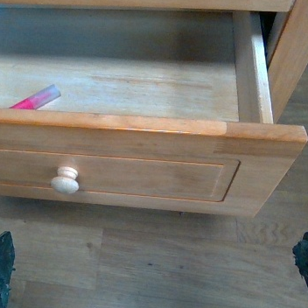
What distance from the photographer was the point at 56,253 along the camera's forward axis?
1.959ft

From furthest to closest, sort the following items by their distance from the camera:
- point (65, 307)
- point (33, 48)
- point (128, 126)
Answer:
point (65, 307)
point (33, 48)
point (128, 126)

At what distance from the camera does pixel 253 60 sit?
13.30 inches

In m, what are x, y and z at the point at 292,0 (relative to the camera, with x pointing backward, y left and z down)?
(-0.303, -0.115, -0.128)

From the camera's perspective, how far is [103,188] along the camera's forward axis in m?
0.33

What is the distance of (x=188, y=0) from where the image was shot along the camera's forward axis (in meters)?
0.31

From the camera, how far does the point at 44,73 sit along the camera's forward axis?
41.4 cm

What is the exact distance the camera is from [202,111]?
0.39 meters

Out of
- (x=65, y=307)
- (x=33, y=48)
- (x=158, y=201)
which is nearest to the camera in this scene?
(x=158, y=201)

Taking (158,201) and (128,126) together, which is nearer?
(128,126)

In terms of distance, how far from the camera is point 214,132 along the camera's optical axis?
24.6 cm

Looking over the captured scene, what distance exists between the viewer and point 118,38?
0.45m

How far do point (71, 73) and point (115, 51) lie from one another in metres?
0.06

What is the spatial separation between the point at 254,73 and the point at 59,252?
44.7 centimetres

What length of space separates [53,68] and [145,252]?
1.151 feet

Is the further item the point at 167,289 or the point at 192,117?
the point at 167,289

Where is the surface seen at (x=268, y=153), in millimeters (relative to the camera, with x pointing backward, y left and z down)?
(-259, -82, 0)

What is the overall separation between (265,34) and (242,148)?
169mm

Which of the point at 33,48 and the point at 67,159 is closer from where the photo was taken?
the point at 67,159

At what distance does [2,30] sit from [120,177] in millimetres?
293

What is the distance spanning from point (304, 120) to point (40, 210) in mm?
573

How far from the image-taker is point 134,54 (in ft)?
1.42

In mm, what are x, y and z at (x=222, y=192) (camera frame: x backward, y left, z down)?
(-319, -61, 34)
